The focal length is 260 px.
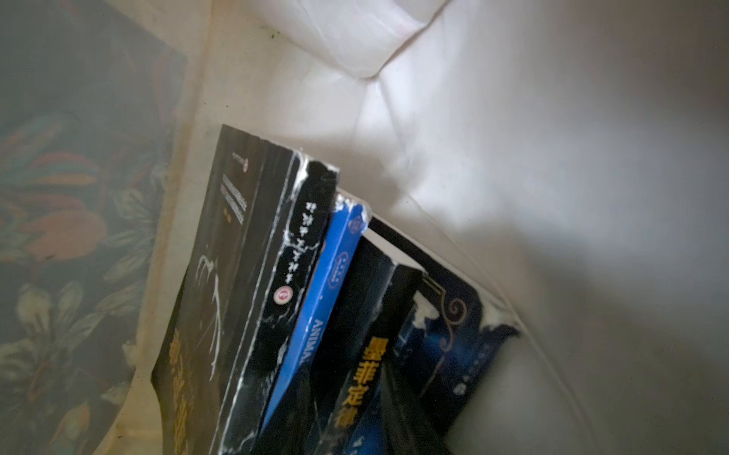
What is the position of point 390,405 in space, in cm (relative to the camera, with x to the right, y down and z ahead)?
(1.1, 4.7, 7.4)

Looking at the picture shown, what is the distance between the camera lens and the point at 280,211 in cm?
7.1

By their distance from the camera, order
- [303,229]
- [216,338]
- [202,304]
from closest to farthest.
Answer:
[303,229] < [216,338] < [202,304]

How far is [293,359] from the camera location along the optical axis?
0.257 feet

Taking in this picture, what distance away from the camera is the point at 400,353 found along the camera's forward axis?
8.2 cm

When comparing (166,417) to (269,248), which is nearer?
(269,248)

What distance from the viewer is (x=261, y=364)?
0.078 metres

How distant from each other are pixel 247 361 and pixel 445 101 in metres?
0.119

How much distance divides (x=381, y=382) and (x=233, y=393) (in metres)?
0.047

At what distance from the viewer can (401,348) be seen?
0.266ft

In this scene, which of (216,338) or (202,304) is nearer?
(216,338)

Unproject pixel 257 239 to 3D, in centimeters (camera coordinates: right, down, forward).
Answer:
(-3.0, 0.3, 8.1)

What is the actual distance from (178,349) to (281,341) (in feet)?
0.386

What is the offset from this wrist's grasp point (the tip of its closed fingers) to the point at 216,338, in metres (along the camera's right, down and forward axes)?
(-0.052, -0.011, 0.003)

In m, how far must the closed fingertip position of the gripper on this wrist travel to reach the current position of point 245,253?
0.057

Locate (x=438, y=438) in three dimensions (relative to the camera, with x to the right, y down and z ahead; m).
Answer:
(0.021, 0.046, 0.060)

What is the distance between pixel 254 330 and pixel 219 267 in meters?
0.050

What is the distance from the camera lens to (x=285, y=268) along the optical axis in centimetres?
7.2

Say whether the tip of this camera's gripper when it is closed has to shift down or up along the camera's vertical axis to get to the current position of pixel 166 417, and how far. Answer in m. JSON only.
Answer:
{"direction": "down", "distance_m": 0.052}

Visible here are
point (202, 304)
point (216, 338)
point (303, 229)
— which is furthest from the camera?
point (202, 304)

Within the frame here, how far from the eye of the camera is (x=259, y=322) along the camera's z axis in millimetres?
74

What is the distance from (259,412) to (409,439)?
0.167 feet

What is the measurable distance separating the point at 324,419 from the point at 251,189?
2.99 inches

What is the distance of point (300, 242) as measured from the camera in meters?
0.072

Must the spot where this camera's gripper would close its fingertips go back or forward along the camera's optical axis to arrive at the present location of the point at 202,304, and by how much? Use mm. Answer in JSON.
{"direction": "forward", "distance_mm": 33}

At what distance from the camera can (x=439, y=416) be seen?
7.3cm

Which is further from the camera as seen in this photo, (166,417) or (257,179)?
(166,417)
